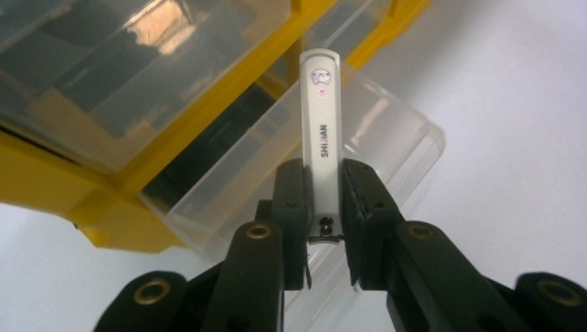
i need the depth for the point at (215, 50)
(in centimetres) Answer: 12.7
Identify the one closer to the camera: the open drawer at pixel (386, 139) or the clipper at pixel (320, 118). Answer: clipper
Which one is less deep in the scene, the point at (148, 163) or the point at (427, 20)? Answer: point at (148, 163)
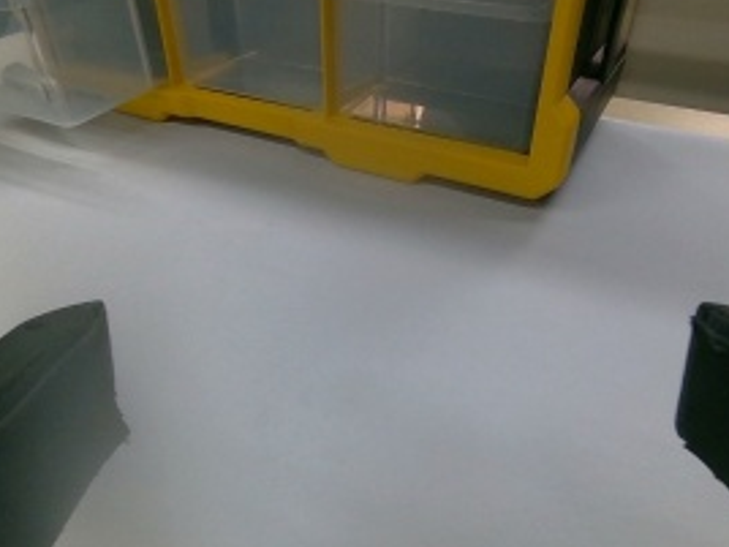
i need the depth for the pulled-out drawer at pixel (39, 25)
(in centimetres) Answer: 30.6
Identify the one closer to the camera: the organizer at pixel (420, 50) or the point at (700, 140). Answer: organizer at pixel (420, 50)
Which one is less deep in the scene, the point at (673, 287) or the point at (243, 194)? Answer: point at (673, 287)
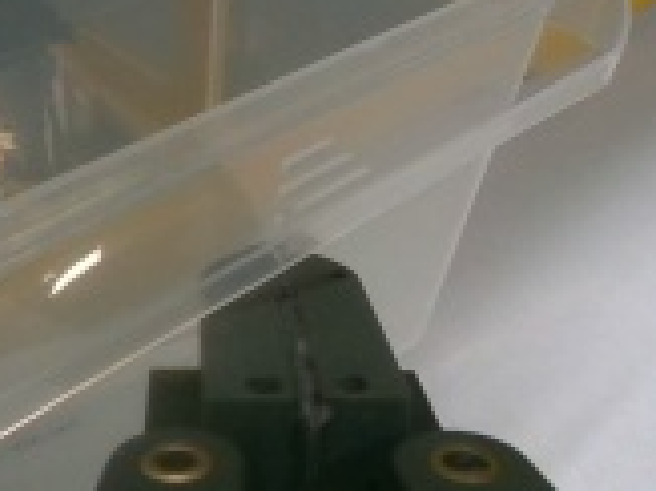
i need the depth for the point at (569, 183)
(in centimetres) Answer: 26.0
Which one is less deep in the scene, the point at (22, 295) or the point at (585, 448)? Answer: point at (22, 295)
